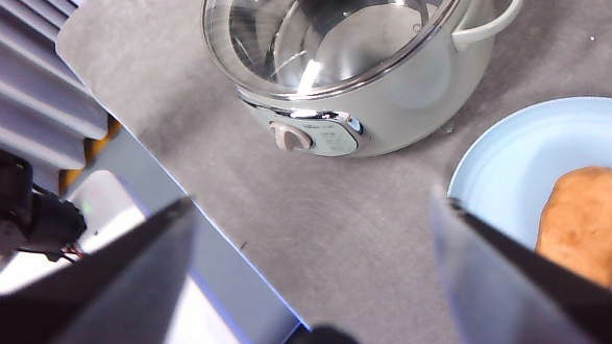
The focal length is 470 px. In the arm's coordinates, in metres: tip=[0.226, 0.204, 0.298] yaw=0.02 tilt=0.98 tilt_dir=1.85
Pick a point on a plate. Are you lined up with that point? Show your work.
Plate: at (507, 174)
Spot straight below the gripper: (446, 338)
Gap right in the picture ~ 0.067 m
Gap up in the picture ~ 0.119 m
Picture right, in the arm's axes = (cos(yaw), sin(yaw)) = (cos(0.02), sin(0.02)) = (1.000, 0.020)
Picture up, in the arm's axes = (-sin(yaw), cos(yaw)) = (-0.020, 1.000)
Move = gap right * picture right + gap up * picture up = 0.067 * (1.000, 0.020) + 0.119 * (-0.020, 1.000) = (0.065, 0.120) m
New position = tip + move = (0.226, 0.204) + (0.065, 0.120) = (0.291, 0.324) m
Length of the move = sqrt(0.065**2 + 0.120**2) = 0.136 m
Lined up (within 0.02 m)? 0.136 >= 0.02, so no
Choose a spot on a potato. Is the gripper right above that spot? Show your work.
Potato: at (585, 234)
Spot straight below the gripper: (446, 338)
Gap right in the picture ~ 0.103 m
Gap up in the picture ~ 0.050 m
Picture right, in the arm's axes = (cos(yaw), sin(yaw)) = (cos(0.02), sin(0.02)) = (1.000, 0.020)
Picture up, in the arm's axes = (-sin(yaw), cos(yaw)) = (-0.020, 1.000)
Move = gap right * picture right + gap up * picture up = 0.103 * (1.000, 0.020) + 0.050 * (-0.020, 1.000) = (0.102, 0.052) m
New position = tip + move = (0.226, 0.204) + (0.102, 0.052) = (0.328, 0.256) m
Length of the move = sqrt(0.102**2 + 0.052**2) = 0.114 m
Lined up (within 0.02 m)? 0.114 >= 0.02, so no
